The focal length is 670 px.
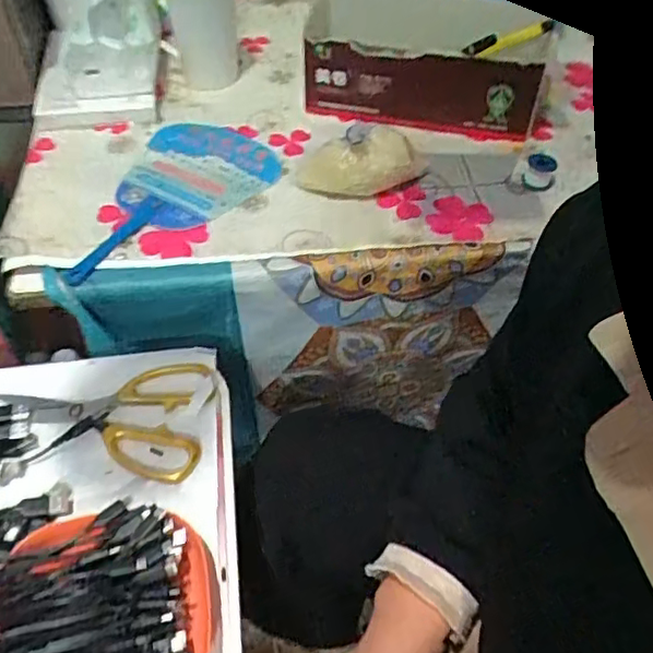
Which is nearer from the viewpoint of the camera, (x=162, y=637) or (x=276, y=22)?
(x=162, y=637)

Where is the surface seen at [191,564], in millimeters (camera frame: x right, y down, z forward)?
(-93, 164, 463)

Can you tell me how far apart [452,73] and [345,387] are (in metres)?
0.360

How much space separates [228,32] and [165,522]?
675 mm

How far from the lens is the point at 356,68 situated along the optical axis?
72.4cm

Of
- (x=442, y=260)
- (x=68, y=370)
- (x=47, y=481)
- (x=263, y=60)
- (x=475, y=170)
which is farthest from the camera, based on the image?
(x=263, y=60)

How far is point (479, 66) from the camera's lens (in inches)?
26.81

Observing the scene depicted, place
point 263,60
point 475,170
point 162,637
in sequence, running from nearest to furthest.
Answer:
point 162,637 < point 475,170 < point 263,60

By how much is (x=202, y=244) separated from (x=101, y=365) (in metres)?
0.152

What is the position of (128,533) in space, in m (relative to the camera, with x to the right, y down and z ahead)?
(-0.132, 0.138, 0.447)

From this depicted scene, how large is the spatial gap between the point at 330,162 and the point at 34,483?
1.302ft

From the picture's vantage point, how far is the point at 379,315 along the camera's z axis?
69.1 cm

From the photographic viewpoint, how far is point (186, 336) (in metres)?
0.673

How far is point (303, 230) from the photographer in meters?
0.657

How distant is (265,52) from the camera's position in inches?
33.87

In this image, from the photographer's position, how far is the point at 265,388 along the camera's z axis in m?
0.770

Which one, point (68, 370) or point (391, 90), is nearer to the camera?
point (68, 370)

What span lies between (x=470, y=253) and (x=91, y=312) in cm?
36.0

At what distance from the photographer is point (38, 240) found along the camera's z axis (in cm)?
63.4

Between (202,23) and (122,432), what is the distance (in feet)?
1.735

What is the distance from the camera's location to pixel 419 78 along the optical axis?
2.275 feet

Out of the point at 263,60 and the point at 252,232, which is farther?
the point at 263,60

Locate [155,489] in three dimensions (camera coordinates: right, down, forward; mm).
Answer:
(-129, 123, 505)
